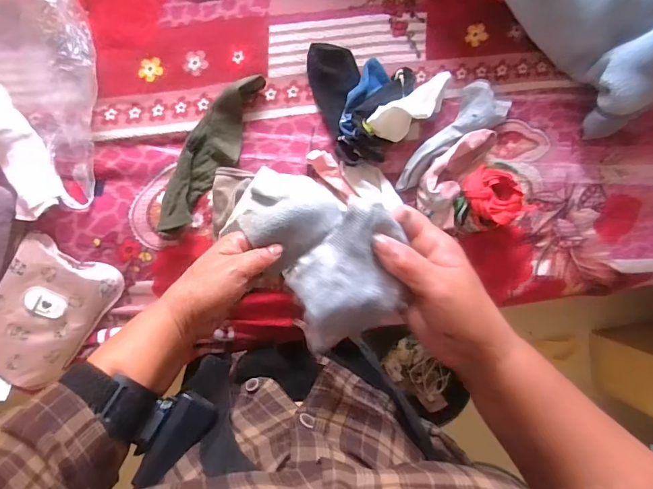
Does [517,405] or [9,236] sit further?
[9,236]

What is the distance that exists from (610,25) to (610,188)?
0.27 meters

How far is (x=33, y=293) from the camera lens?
64.2cm

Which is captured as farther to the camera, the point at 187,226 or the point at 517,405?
the point at 187,226

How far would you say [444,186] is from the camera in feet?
2.31

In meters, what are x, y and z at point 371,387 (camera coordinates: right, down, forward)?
(0.044, 0.142, 0.425)

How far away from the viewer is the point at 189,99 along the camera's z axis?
0.68m

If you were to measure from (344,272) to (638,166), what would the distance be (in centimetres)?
76.4

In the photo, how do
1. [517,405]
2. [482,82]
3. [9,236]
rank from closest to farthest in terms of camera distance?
[517,405]
[9,236]
[482,82]

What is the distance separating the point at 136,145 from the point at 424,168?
1.543 feet

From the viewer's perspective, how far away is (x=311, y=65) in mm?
689

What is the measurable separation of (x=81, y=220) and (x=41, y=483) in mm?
506

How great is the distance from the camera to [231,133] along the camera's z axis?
0.67m

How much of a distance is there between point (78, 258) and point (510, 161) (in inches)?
28.99

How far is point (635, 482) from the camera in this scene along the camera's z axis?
258mm

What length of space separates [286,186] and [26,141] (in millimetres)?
477

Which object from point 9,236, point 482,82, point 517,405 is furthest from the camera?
point 482,82

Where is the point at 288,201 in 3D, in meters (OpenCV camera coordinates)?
(-0.035, -0.039, 0.384)

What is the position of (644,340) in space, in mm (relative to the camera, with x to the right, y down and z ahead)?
(904, 273, 1242)

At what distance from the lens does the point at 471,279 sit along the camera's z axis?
0.28 metres

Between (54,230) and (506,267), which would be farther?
(506,267)

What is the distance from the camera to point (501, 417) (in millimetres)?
284

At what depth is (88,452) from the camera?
0.27 meters
